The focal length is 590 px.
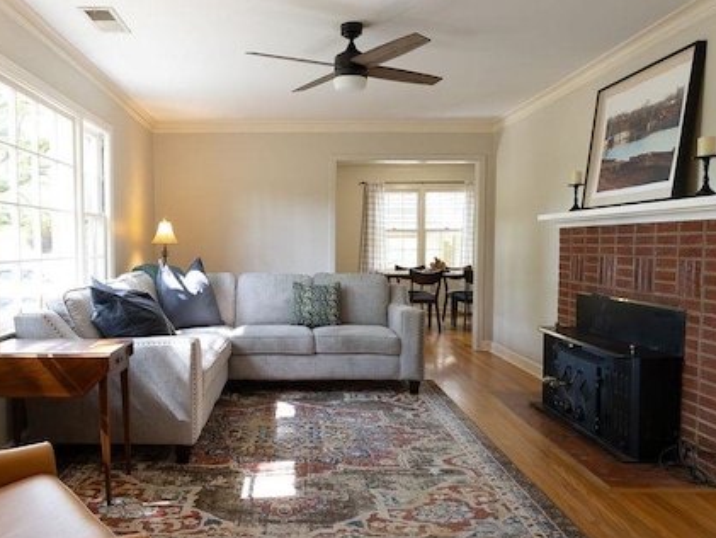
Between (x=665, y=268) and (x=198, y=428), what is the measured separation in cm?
272

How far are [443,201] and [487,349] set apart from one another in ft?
10.8

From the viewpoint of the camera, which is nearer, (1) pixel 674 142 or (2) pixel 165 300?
(1) pixel 674 142

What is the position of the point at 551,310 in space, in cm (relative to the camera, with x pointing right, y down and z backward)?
(158, 35, -509)

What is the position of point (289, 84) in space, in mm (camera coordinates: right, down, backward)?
(-567, -1510, -4817)

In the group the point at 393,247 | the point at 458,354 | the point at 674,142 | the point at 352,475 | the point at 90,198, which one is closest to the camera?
the point at 352,475

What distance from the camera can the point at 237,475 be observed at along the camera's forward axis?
287cm

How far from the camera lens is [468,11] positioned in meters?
3.42

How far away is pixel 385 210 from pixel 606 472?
6.30 m

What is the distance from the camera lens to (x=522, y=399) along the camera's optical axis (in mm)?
4572

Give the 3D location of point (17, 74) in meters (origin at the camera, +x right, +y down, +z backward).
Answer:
(-1.88, -1.08, -3.07)

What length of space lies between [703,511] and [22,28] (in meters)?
4.20

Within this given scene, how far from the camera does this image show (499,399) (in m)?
4.55

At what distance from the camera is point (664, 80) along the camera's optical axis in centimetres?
372

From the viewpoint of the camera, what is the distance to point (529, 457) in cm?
334

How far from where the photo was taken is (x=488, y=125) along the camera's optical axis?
6560 mm

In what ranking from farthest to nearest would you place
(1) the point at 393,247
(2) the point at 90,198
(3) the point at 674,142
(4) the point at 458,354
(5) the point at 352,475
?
(1) the point at 393,247 → (4) the point at 458,354 → (2) the point at 90,198 → (3) the point at 674,142 → (5) the point at 352,475

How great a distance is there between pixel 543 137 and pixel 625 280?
197cm

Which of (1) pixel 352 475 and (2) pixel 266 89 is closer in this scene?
(1) pixel 352 475

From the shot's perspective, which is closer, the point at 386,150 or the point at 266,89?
the point at 266,89

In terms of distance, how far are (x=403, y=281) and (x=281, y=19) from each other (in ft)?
19.9

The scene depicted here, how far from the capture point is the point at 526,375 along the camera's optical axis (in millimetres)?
5418

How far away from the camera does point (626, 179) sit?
3.97 meters
